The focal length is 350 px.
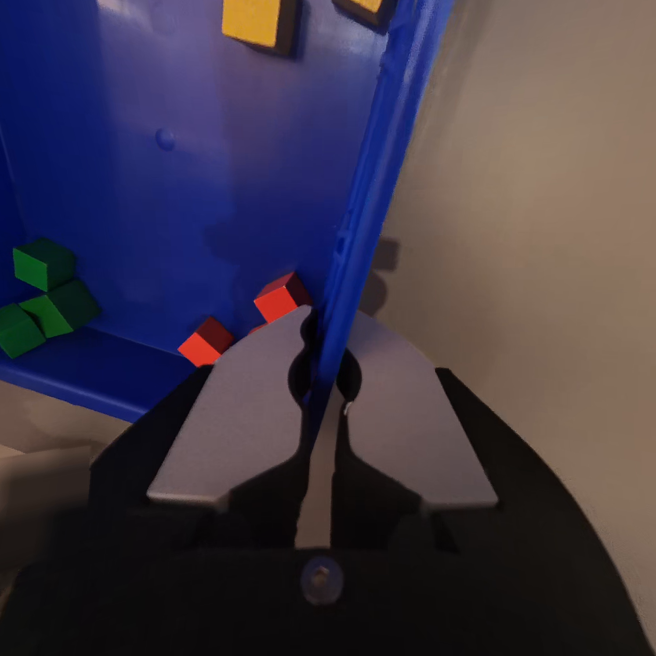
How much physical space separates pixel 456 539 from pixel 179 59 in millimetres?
194

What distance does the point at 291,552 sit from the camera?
2.00 inches

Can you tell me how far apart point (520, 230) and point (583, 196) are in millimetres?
26

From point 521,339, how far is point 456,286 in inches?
1.82

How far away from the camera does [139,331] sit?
8.92 inches

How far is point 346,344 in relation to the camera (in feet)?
0.336

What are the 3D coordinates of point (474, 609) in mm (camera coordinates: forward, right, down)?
(46, 19, 37)

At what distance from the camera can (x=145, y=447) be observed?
7.1 cm

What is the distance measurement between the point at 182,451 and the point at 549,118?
0.171 meters

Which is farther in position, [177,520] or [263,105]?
[263,105]

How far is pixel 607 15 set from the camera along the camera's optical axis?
4.88 inches

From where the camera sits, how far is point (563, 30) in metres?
0.128

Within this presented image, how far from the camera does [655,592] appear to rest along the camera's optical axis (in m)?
0.267

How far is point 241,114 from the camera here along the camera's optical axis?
157 mm

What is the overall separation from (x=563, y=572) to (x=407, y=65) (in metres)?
0.090

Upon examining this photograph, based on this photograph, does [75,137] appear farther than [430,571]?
Yes

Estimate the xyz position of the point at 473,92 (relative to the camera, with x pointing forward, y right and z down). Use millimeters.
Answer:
(141, 56, -91)

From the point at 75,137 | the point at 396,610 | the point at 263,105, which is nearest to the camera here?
the point at 396,610

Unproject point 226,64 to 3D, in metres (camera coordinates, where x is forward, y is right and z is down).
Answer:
(0.149, -0.043, -0.109)

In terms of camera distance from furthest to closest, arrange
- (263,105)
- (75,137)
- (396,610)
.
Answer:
(75,137) > (263,105) > (396,610)

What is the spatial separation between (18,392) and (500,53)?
15.65 inches

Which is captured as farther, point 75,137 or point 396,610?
point 75,137

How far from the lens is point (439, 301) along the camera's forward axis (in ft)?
0.610
